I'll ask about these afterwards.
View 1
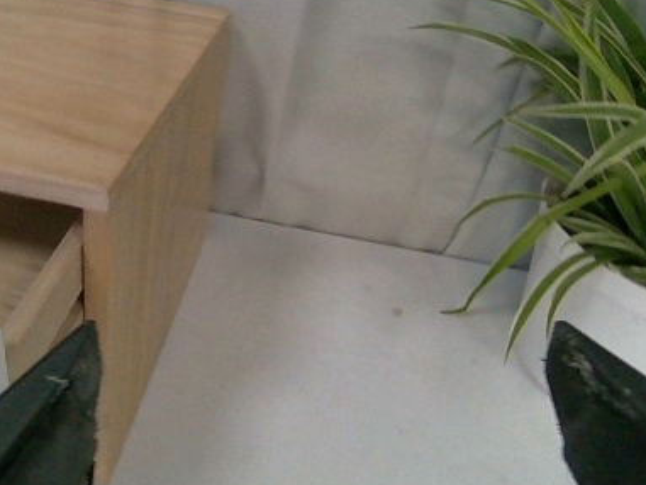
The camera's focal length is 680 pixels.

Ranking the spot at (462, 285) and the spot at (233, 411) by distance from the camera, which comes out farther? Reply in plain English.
For the spot at (462, 285) versus the spot at (233, 411), the deeper object is the spot at (462, 285).

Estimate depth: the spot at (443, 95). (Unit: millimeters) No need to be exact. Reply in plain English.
The range from the camera to the spot at (443, 95) is 545mm.

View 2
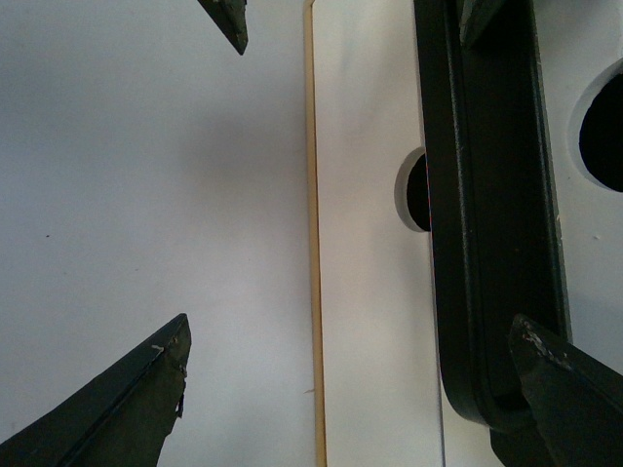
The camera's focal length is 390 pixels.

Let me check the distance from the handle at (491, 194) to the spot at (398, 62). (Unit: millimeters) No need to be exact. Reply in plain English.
A string stretched from the handle at (491, 194) to the spot at (398, 62) would measure 103mm.

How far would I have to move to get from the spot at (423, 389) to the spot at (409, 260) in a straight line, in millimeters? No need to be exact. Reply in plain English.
Taking depth into account, the spot at (423, 389) and the spot at (409, 260) are 58mm apart.

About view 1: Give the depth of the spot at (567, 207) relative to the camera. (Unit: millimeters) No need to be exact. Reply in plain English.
The range from the camera to the spot at (567, 207) is 475mm.

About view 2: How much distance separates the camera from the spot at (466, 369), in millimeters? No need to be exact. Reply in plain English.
The spot at (466, 369) has a depth from the camera of 112mm.

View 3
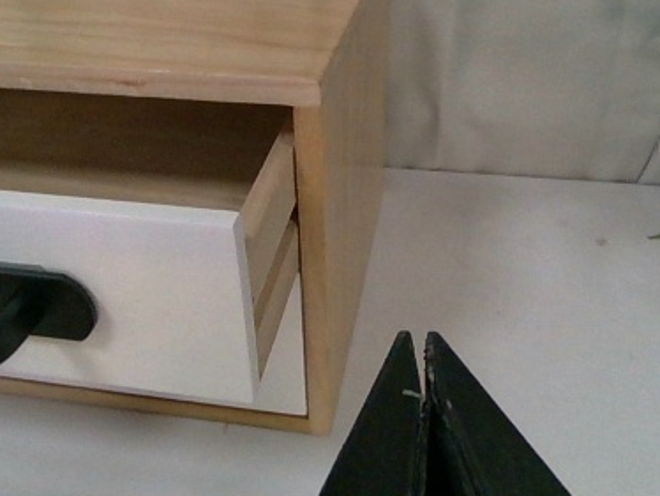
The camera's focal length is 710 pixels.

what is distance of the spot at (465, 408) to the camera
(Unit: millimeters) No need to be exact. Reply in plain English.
The spot at (465, 408) lies at roughly 82mm from the camera.

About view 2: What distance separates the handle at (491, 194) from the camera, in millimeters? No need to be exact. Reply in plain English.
The camera sees the handle at (491, 194) at a depth of 121mm.

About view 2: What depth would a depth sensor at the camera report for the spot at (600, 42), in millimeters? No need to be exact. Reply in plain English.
From where the picture was taken, the spot at (600, 42) is about 114mm away.

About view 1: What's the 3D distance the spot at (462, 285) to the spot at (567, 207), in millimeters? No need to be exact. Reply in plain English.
Straight-line distance, the spot at (462, 285) to the spot at (567, 207): 164mm.

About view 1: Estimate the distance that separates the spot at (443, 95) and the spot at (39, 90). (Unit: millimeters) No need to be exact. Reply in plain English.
The spot at (443, 95) and the spot at (39, 90) sit about 326mm from each other.

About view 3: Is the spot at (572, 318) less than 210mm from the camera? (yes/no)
No.

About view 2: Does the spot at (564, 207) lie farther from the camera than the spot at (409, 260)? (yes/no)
No.

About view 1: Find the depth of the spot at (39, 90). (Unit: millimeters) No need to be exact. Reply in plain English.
From where the picture was taken, the spot at (39, 90) is about 331mm away.

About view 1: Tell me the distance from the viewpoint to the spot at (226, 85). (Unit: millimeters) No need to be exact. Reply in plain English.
The spot at (226, 85) sits 538mm from the camera.

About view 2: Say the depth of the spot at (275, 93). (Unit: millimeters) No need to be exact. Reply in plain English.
The spot at (275, 93) is at a depth of 280mm.

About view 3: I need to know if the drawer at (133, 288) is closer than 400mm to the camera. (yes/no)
Yes.

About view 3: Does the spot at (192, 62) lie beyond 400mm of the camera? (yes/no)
No.

